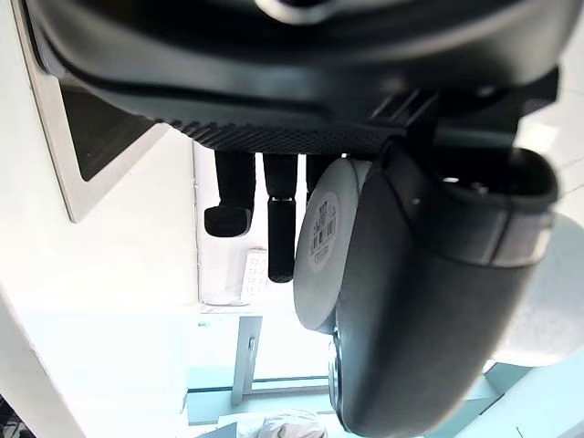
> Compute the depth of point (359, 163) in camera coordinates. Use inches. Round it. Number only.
3
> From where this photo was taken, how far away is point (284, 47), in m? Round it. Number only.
0.04
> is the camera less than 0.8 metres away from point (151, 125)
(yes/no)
yes
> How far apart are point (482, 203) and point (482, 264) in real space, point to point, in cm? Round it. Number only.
1
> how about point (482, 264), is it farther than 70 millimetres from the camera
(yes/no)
no
